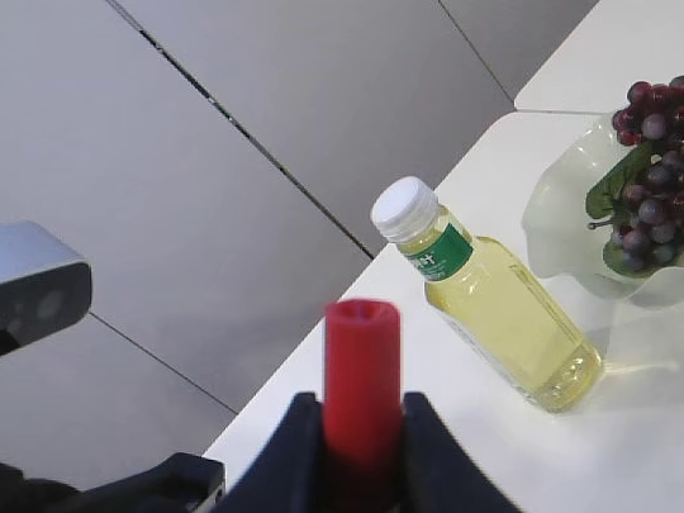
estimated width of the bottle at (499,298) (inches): 2.4
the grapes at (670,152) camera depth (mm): 467
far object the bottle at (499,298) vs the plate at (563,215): plate
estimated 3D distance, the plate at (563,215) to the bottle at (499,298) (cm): 17.2
